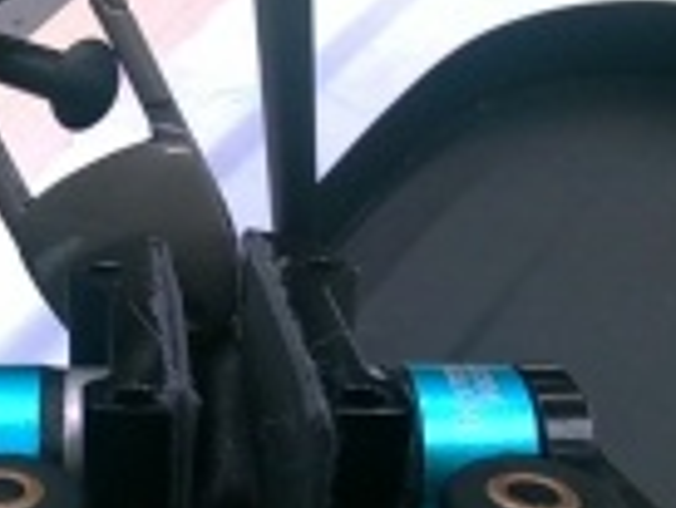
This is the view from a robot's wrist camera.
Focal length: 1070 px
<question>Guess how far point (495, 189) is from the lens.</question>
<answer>Maybe 33.0 cm.</answer>
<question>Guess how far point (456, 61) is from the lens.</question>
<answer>Maybe 32.7 cm.</answer>
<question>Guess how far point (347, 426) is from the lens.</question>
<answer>Maybe 8.3 cm.</answer>
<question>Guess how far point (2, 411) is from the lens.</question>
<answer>Maybe 8.6 cm.</answer>
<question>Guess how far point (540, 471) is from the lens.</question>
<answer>Maybe 8.1 cm.</answer>
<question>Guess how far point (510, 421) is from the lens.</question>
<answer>Maybe 8.9 cm.</answer>
